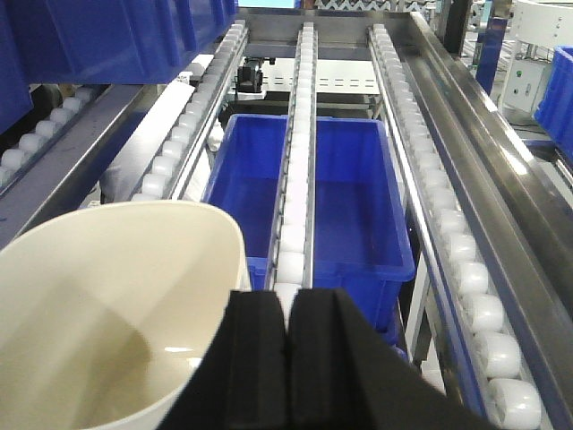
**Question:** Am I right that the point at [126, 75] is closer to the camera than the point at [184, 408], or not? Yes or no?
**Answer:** No.

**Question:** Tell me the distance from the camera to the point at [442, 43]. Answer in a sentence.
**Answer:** The distance from the camera to the point at [442, 43] is 779 mm.

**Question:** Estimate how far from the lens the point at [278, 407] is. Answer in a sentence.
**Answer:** The distance between the lens and the point at [278, 407] is 74 mm.

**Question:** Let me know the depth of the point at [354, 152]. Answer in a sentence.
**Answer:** The distance between the lens and the point at [354, 152] is 1026 mm.

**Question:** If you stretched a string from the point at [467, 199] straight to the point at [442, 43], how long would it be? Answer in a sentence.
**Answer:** In the real scene, the point at [467, 199] and the point at [442, 43] are separated by 381 mm, point to point.

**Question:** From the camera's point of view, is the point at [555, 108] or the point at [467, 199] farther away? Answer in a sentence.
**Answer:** Given the point at [467, 199] and the point at [555, 108], the farther one from the lens is the point at [555, 108].

